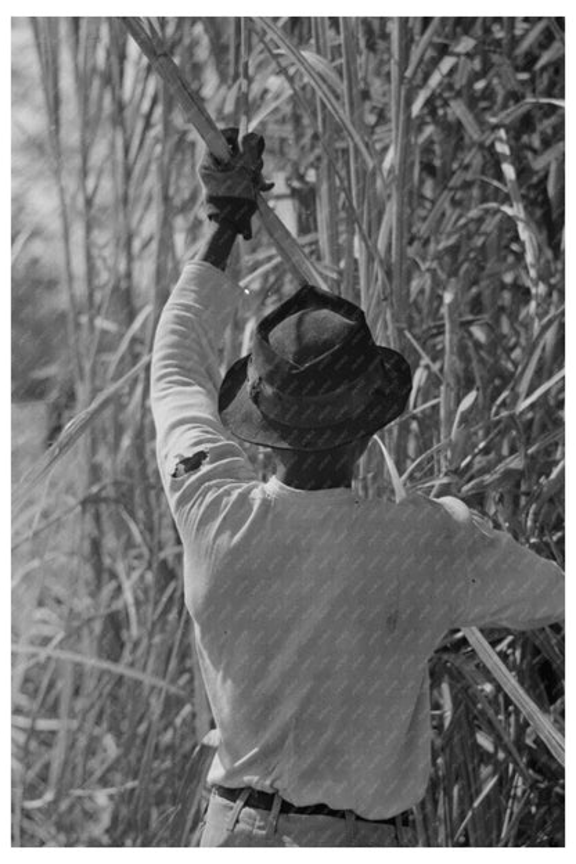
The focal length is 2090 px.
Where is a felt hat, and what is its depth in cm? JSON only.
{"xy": [313, 377], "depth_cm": 319.9}
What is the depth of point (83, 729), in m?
4.856
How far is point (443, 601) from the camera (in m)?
3.174
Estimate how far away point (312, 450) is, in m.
3.185
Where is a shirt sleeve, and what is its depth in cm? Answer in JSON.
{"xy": [193, 389], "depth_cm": 344.2}
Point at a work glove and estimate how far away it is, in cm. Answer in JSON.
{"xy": [234, 182], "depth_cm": 349.2}
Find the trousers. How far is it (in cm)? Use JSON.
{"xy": [291, 828], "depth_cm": 322.3}
